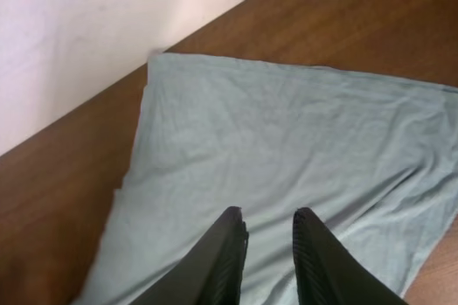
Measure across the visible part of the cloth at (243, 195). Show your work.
Actual span ≈ 46.2 cm
Edge pixels: (123, 183), (454, 216)
Apparent span = √((454 - 123)² + (216 - 183)²) = 333 px
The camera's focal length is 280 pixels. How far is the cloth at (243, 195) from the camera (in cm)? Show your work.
Depth = focal length · actual span / apparent span = 280 · 46.2 / 333 = 38.8 cm
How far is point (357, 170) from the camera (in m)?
0.360
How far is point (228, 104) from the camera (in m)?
0.418
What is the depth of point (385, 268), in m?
0.338
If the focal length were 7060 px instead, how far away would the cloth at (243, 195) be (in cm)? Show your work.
Depth = focal length · actual span / apparent span = 7060 · 46.2 / 333 = 979.5 cm
